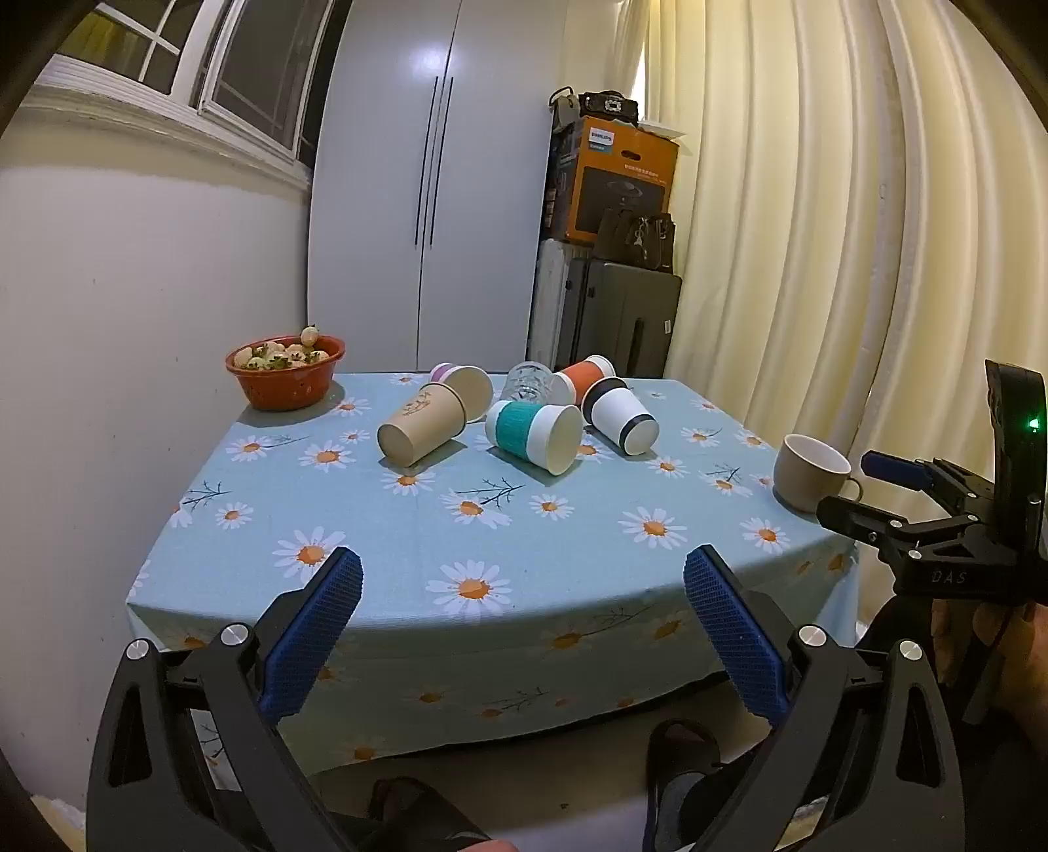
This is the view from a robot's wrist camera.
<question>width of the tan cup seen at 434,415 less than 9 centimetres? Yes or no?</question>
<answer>yes</answer>
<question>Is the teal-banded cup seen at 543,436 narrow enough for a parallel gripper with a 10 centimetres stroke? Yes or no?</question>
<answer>yes</answer>
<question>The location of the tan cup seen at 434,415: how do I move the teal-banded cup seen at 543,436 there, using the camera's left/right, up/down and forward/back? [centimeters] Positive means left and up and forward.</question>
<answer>[11.5, 2.2, 1.7]</answer>
